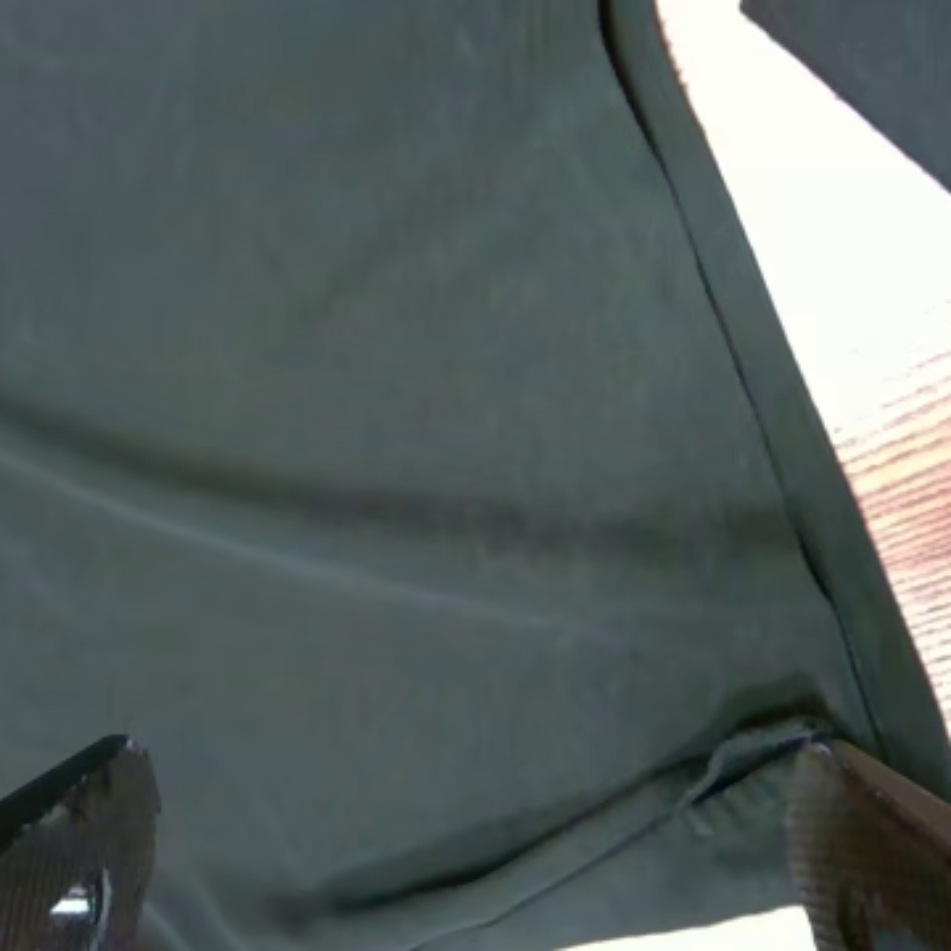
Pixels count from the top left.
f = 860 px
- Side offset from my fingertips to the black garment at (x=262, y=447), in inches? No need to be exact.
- Left 3 in
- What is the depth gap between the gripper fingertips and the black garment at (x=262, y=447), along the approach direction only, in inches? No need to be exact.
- Roughly 7 in
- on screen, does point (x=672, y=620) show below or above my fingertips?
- Above
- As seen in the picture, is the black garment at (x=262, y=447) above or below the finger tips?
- Above
